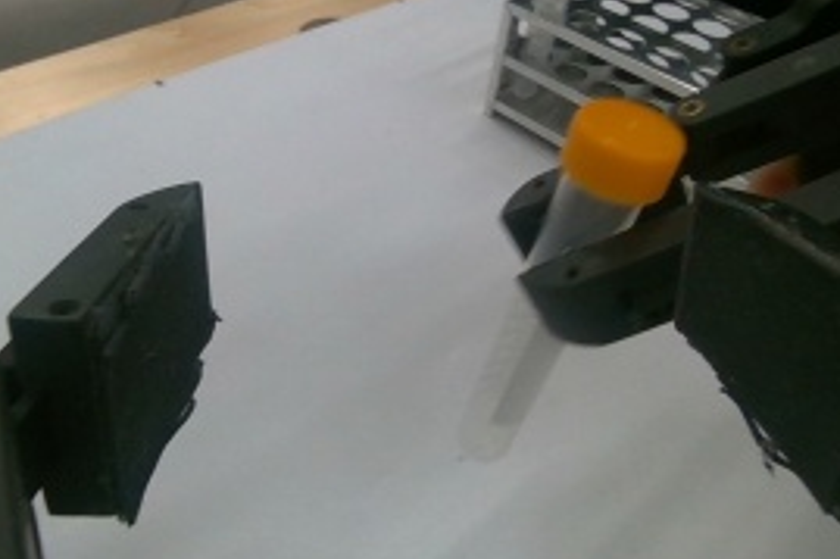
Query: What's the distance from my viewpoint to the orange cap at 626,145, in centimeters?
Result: 12.1 cm
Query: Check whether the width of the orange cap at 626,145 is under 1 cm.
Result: no
